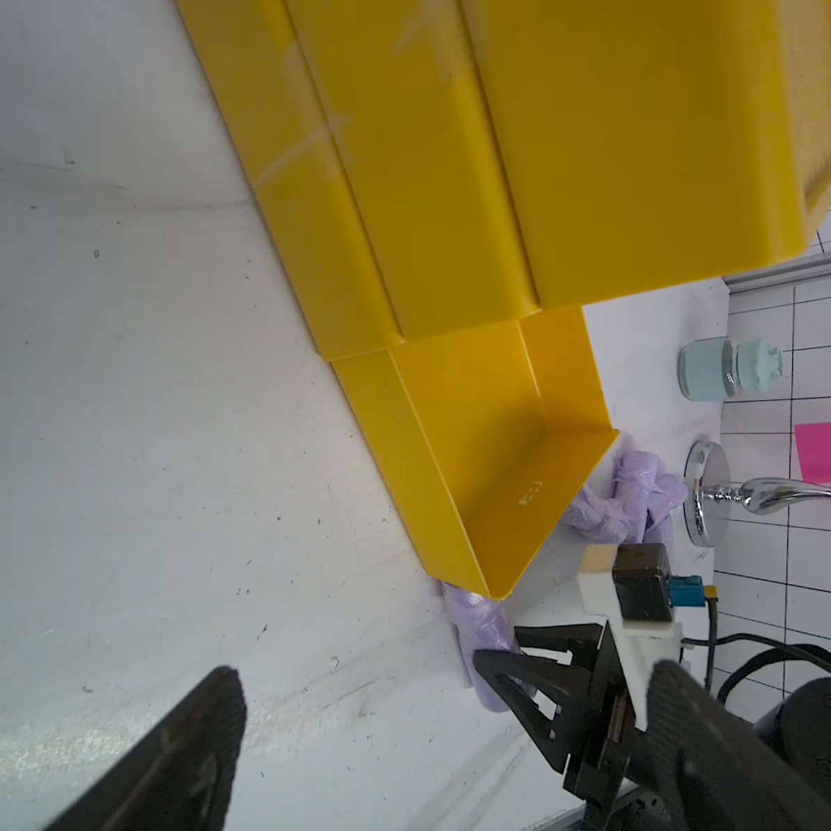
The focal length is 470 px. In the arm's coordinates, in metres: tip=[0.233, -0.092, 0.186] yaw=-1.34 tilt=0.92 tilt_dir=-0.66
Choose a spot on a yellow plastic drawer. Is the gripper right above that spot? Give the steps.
Yellow plastic drawer: pixel (483, 417)
Spot straight below the gripper: (165, 550)
Error right in the image ~ 0.221 m
Error up in the image ~ 0.066 m
Image right, in the arm's axes = (cos(yaw), sin(yaw)) = (cos(-1.34), sin(-1.34)) = (0.229, -0.973)
Image up, in the arm's axes = (-sin(yaw), cos(yaw)) = (0.973, 0.229)
Move = error right * image right + error up * image up = 0.221 * (0.229, -0.973) + 0.066 * (0.973, 0.229) = (0.115, -0.200) m
Goal = tip + move = (0.233, -0.092) + (0.115, -0.200) = (0.348, -0.292) m
Distance to move = sqrt(0.115**2 + (-0.200)**2) = 0.231 m
Lined up (within 0.02 m)? 0.231 >= 0.02, so no
